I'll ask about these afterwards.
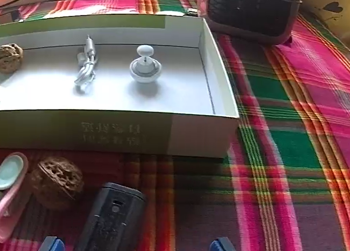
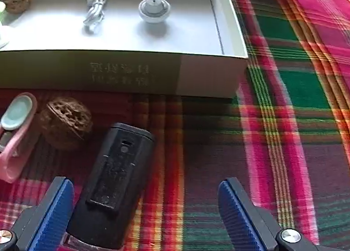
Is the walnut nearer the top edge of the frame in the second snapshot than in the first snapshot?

yes

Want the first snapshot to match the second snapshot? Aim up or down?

down

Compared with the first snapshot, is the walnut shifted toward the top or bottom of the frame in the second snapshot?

top

